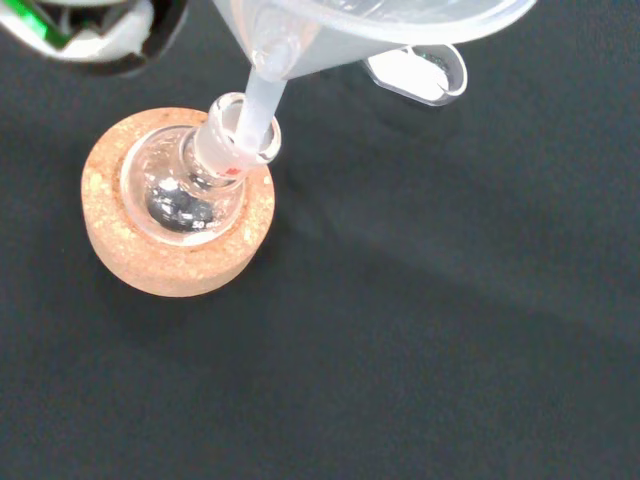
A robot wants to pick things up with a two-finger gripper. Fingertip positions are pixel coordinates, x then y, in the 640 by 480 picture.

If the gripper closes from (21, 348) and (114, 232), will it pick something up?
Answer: No

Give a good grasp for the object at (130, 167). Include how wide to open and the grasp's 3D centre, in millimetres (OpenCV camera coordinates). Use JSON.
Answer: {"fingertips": [[100, 43], [299, 211]], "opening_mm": 90, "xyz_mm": [-42, -39, 214]}

